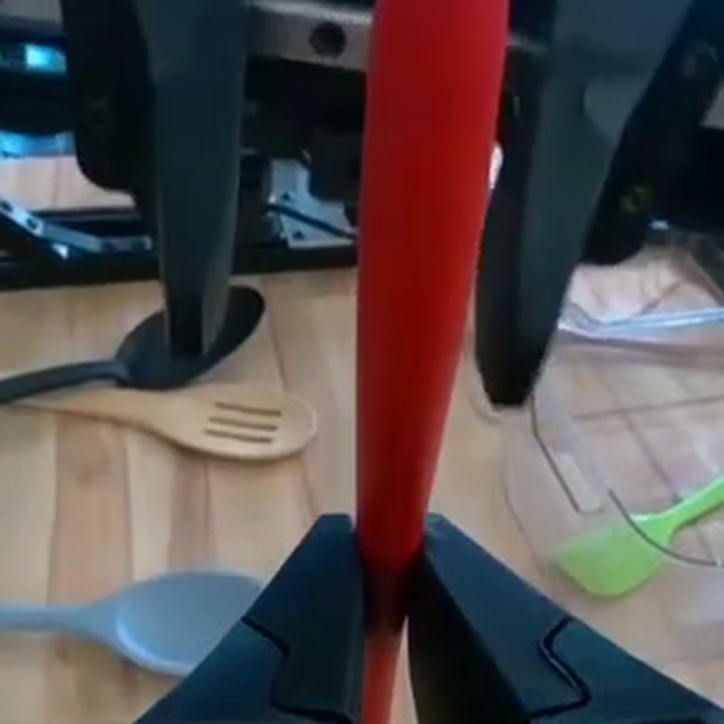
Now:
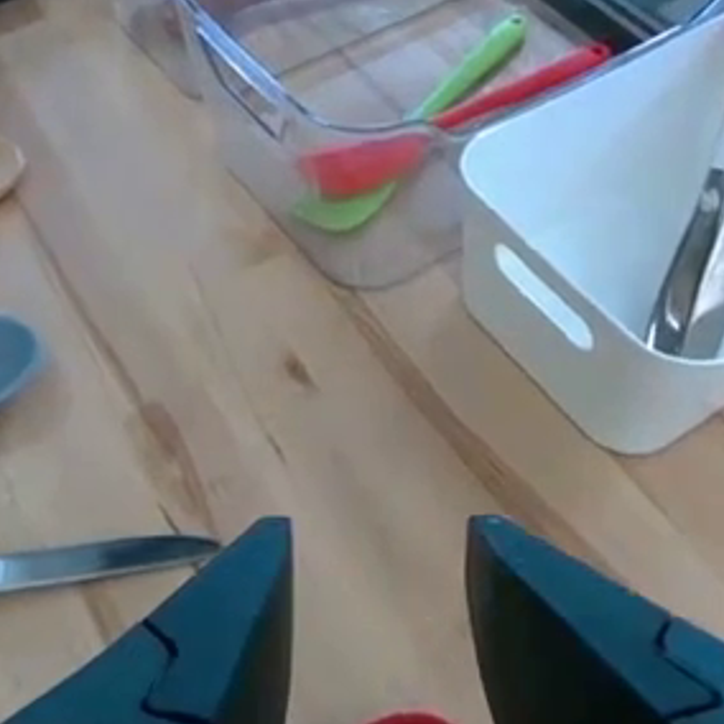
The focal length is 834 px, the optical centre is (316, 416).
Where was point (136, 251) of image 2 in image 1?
hidden
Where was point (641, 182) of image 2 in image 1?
out of view
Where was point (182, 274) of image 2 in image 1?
hidden
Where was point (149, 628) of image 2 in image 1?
on the gripper
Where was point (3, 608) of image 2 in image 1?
out of view
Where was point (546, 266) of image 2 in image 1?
out of view
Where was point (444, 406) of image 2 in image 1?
out of view
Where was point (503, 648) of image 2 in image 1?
on the gripper
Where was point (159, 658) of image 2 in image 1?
on the gripper
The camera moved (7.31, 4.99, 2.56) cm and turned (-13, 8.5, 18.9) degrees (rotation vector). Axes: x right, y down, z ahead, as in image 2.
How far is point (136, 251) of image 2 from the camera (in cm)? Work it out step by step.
Match in image 1: hidden, so can't triangulate
Depth ~ 42.8 cm
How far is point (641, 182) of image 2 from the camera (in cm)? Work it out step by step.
Match in image 1: out of view, so can't triangulate
Depth ~ 40.1 cm
